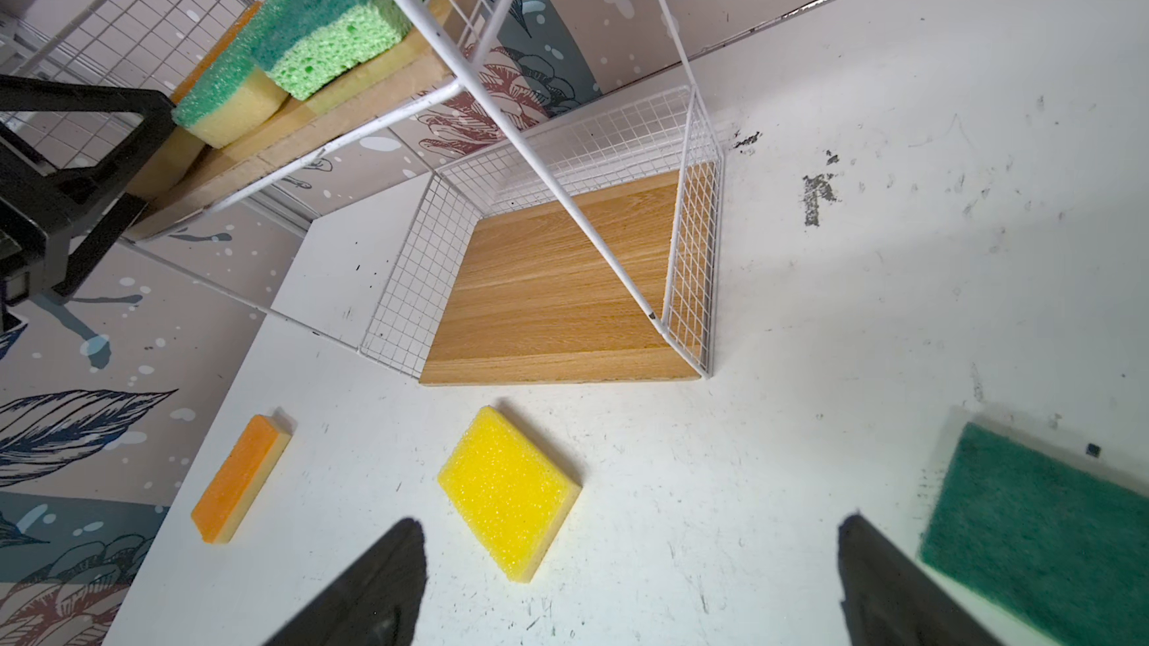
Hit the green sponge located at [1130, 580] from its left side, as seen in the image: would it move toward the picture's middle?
no
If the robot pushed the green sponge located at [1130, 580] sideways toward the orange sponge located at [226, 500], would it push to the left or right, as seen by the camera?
left
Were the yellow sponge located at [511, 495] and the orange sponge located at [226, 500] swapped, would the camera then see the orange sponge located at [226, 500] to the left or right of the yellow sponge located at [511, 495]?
right
